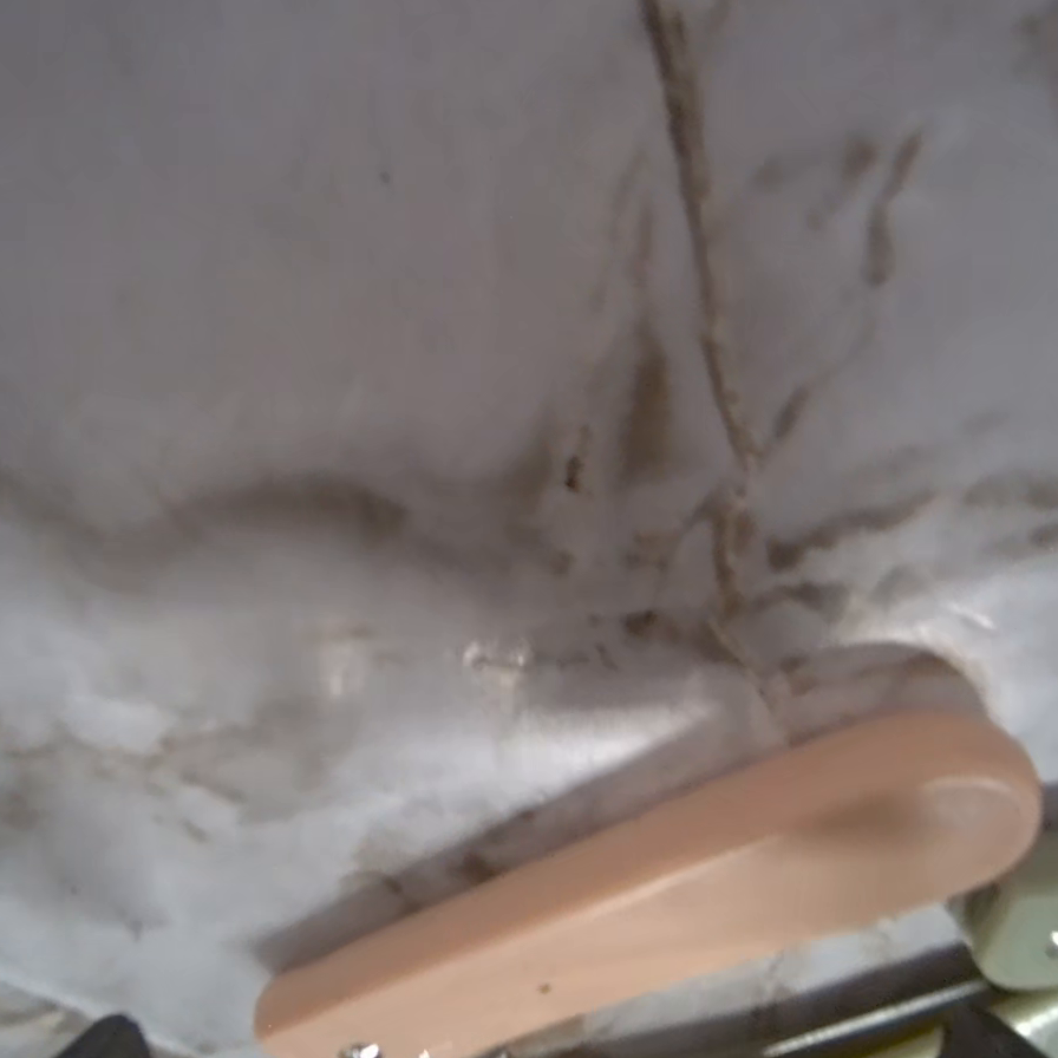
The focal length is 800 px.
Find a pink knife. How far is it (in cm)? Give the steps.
Pixel: (651, 907)
Edges: (255, 1035), (1032, 765)
Span in pixels = √((1032 − 255)² + (1035 − 765)²) = 823 px
Actual span ≈ 9.8 cm
Depth = focal length × actual span / span in pixels = 800 × 9.8 / 823 = 9.5 cm
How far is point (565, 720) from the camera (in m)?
0.092
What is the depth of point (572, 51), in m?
0.061
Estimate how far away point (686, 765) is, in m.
0.096
